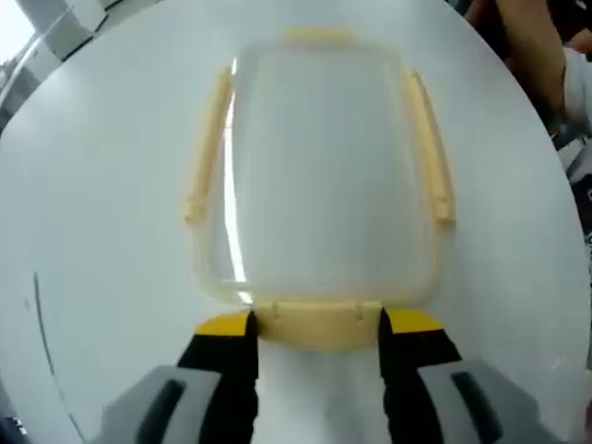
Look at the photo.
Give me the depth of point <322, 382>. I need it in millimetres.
114 mm from the camera.
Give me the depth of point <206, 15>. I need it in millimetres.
205 mm from the camera.
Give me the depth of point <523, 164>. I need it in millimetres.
128 mm from the camera.
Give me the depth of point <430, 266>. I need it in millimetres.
122 mm from the camera.
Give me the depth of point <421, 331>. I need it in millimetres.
80 mm from the camera.
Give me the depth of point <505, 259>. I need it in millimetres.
116 mm from the camera.
